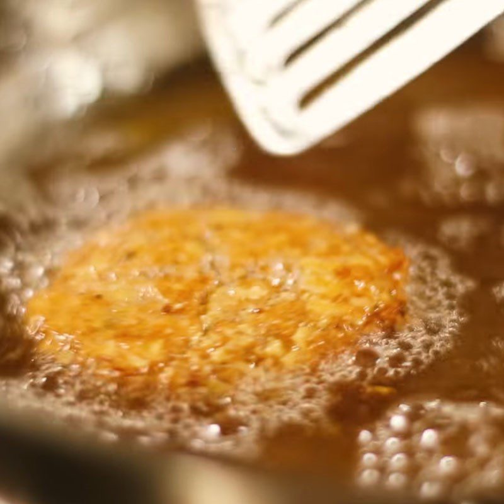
the golden brown crust at pixel x=216, y=296–pixel x=169, y=154 distance (centimetres): 10.3
the golden brown crust at pixel x=216, y=296 z-depth (centimetres): 29.9
pixel x=478, y=200 distance from viewpoint (centimetres): 35.1
estimated depth of pixel x=169, y=154 (centimetres): 39.2
real distance pixel x=82, y=198 to pixel x=309, y=361 (centimetres): 11.2
pixel x=82, y=198 depth from viewpoint (centimetres): 36.5
